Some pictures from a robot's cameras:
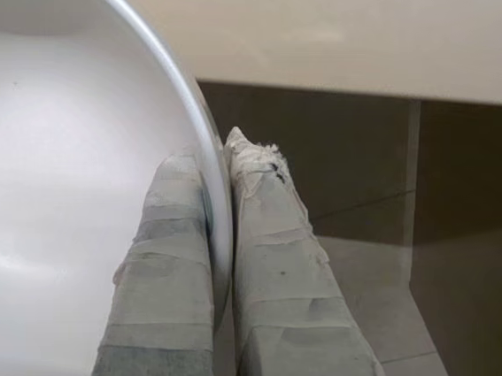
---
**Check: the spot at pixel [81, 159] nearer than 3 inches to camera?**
Nope.

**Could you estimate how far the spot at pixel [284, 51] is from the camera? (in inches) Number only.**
8.7

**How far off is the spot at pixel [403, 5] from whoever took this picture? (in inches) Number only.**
8.4

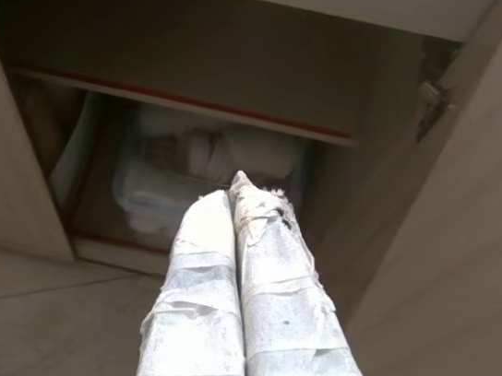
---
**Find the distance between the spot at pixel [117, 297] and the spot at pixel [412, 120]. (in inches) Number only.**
31.5

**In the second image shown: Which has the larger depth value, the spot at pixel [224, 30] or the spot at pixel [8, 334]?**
spot at pixel [8, 334]

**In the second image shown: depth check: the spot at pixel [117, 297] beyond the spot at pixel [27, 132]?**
Yep.

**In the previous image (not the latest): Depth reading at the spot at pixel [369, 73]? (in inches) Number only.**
8.6

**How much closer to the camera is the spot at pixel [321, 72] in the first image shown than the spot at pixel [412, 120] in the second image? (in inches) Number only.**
13.2

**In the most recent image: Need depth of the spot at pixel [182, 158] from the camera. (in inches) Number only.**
40.2

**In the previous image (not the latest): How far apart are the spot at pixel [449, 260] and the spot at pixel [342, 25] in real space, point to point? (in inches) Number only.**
27.4

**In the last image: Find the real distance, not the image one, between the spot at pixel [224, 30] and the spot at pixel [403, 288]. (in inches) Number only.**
19.4

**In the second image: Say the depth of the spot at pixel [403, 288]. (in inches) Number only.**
20.0

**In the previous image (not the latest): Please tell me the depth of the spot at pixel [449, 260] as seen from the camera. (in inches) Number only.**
33.5

